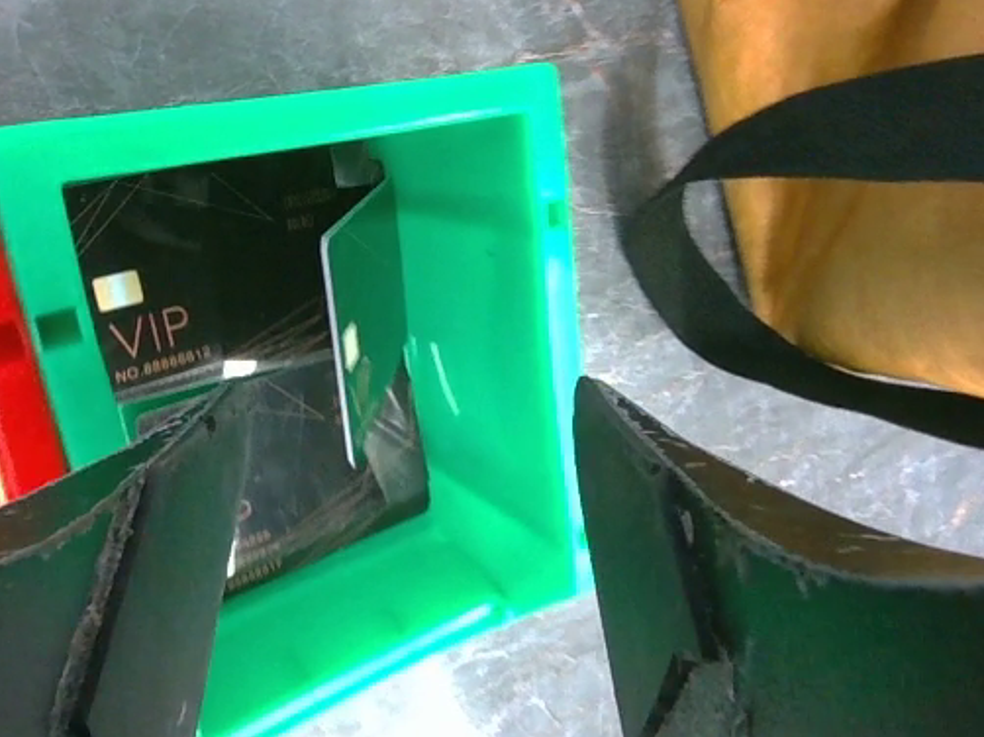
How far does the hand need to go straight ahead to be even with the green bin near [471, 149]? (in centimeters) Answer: 7.8
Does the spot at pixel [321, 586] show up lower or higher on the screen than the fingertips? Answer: lower
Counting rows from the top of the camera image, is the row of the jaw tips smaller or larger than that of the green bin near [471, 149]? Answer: larger
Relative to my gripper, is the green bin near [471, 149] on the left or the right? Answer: right
